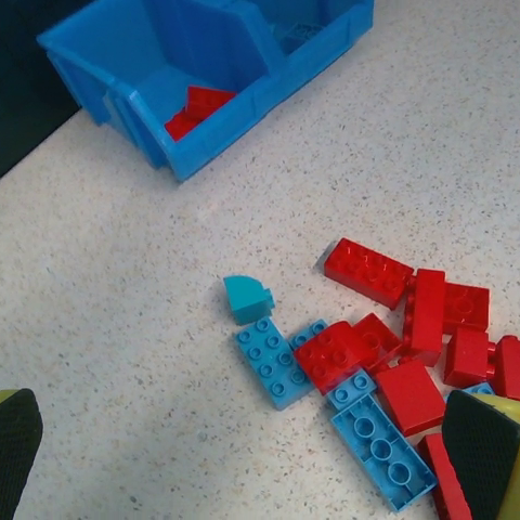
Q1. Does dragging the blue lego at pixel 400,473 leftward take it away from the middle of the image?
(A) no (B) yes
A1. A

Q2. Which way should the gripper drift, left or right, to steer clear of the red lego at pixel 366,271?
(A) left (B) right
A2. A

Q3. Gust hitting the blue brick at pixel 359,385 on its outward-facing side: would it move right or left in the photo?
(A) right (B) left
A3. B

